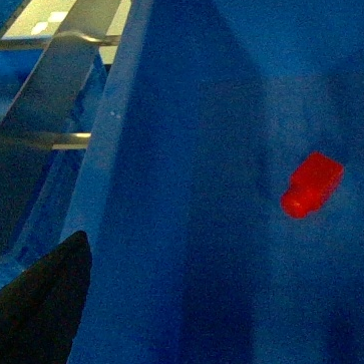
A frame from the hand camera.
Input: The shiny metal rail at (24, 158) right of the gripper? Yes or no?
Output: no
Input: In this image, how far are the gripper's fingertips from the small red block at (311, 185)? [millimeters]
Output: 254 millimetres
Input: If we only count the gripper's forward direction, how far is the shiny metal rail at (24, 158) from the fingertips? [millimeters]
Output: 314 millimetres
